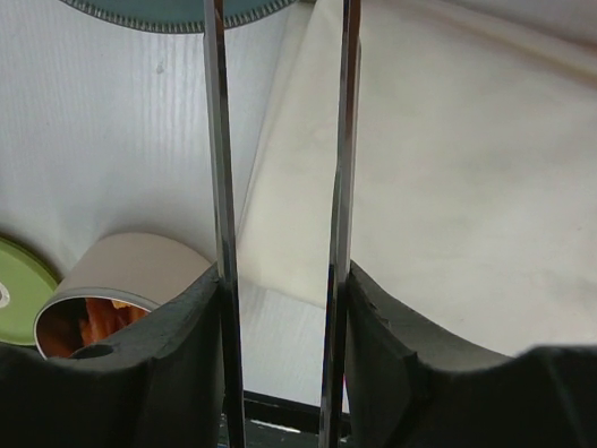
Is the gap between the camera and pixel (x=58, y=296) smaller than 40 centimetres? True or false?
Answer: True.
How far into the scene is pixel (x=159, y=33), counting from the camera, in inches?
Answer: Around 7.8 inches.
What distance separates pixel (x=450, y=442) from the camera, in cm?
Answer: Its depth is about 5.2 centimetres.
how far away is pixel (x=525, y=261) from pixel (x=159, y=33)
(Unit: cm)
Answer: It's about 22.8 centimetres.
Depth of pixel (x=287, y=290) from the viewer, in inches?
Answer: The camera is 11.6 inches from pixel (x=287, y=290).
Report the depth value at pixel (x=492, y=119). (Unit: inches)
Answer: About 8.1 inches from the camera.
